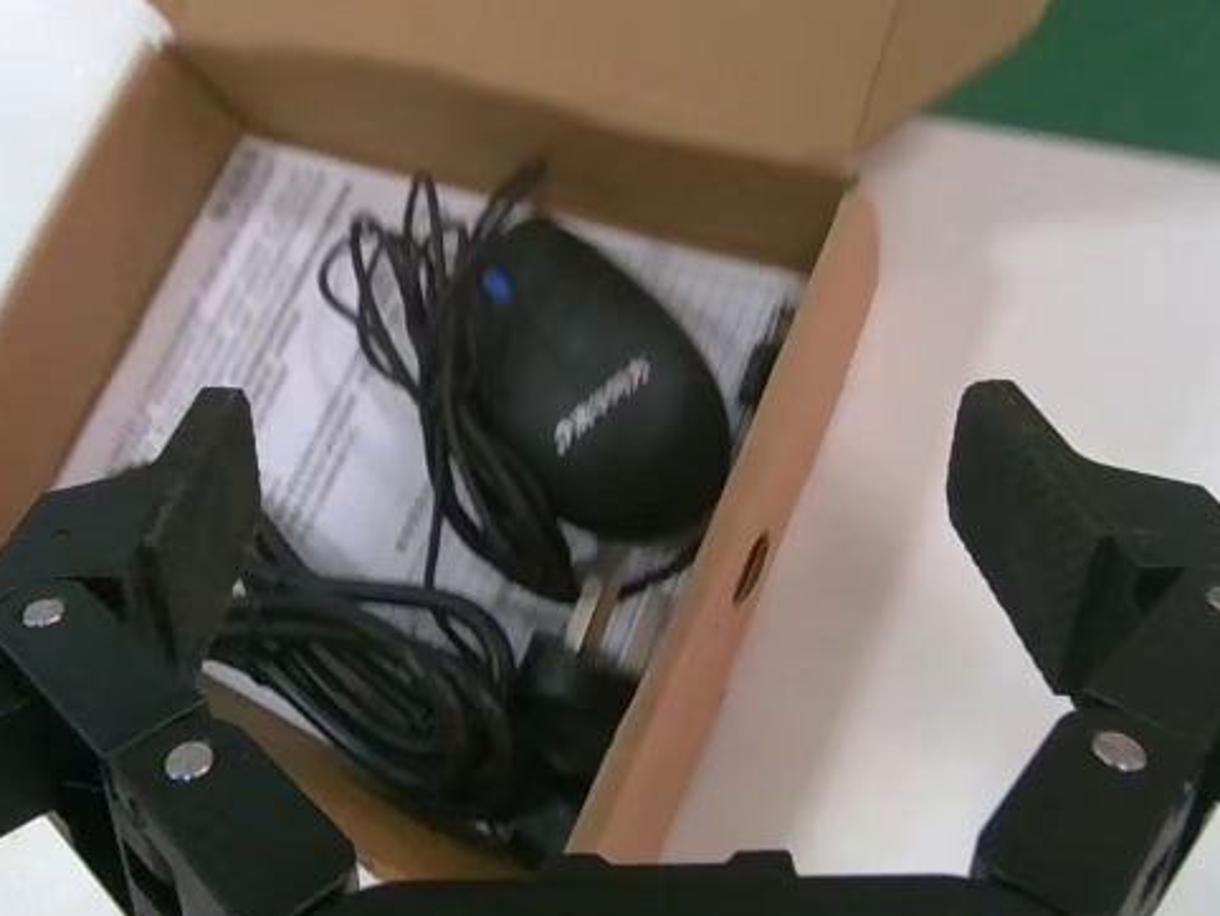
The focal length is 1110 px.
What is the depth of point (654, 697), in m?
0.23
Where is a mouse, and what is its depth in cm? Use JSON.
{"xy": [601, 396], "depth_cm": 27.8}
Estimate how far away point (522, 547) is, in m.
0.29
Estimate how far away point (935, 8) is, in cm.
25.6
